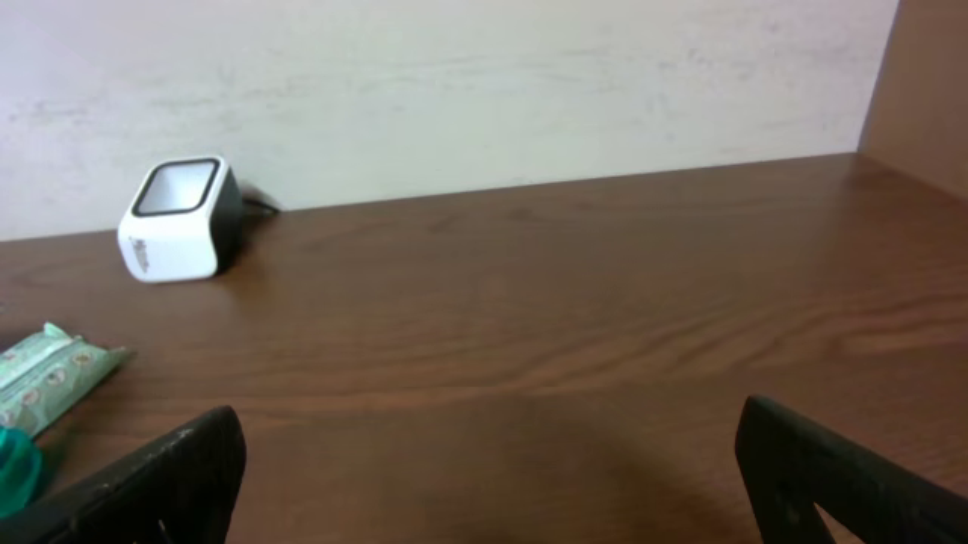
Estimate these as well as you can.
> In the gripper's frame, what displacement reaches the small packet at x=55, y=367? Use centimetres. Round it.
Left by 30 cm, down by 13 cm, forward by 20 cm
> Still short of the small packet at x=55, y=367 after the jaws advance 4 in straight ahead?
Yes
